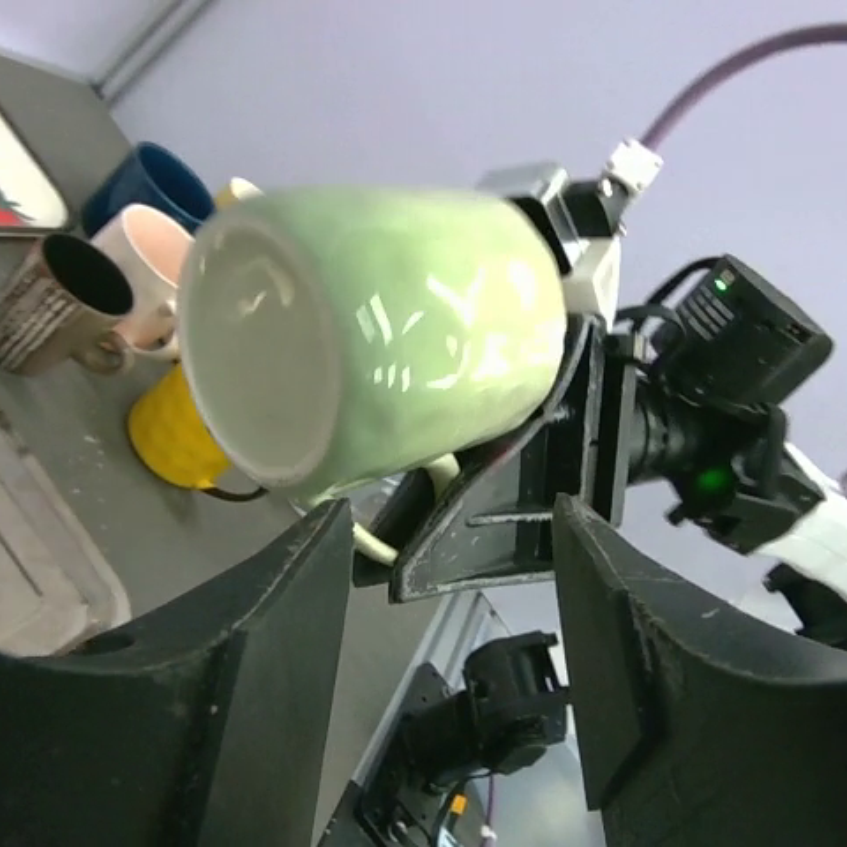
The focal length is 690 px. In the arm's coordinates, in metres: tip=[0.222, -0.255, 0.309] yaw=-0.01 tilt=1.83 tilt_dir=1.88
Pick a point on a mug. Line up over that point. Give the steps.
Mug: at (371, 330)
Going straight down, the gripper lands: left of the picture
Gap right in the picture ≈ -0.036 m, ignoring height (the point only appears right of the landing spot because of the viewpoint)
Gap up in the picture ≈ 0.029 m
Picture right, in the arm's axes = (cos(yaw), sin(yaw)) = (cos(-0.01), sin(-0.01)) = (1.000, -0.010)
Picture up, in the arm's axes = (-sin(yaw), cos(yaw)) = (0.010, 1.000)
Move = gap right × picture right + gap up × picture up = -0.036 × (1.000, -0.010) + 0.029 × (0.010, 1.000) = (-0.036, 0.029) m
New position = tip + move = (0.222, -0.255) + (-0.036, 0.029) = (0.186, -0.226) m
Length of the move = √((-0.036)² + 0.029²) = 0.046 m
Lined up already (within 0.02 m)? 0.046 ≥ 0.02, so no
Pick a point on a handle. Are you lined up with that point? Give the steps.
Handle: at (108, 357)
Going straight down, the gripper lands: left of the picture
Gap right in the picture ≈ -0.087 m, ignoring height (the point only appears right of the landing spot because of the viewpoint)
Gap up in the picture ≈ 0.300 m
Picture right, in the arm's axes = (cos(yaw), sin(yaw)) = (cos(-0.01), sin(-0.01)) = (1.000, -0.010)
Picture up, in the arm's axes = (-sin(yaw), cos(yaw)) = (0.010, 1.000)
Move = gap right × picture right + gap up × picture up = -0.087 × (1.000, -0.010) + 0.300 × (0.010, 1.000) = (-0.084, 0.301) m
New position = tip + move = (0.222, -0.255) + (-0.084, 0.301) = (0.138, 0.046) m
Length of the move = √((-0.084)² + 0.301²) = 0.313 m
Lined up (within 0.02 m)? 0.313 ≥ 0.02, so no
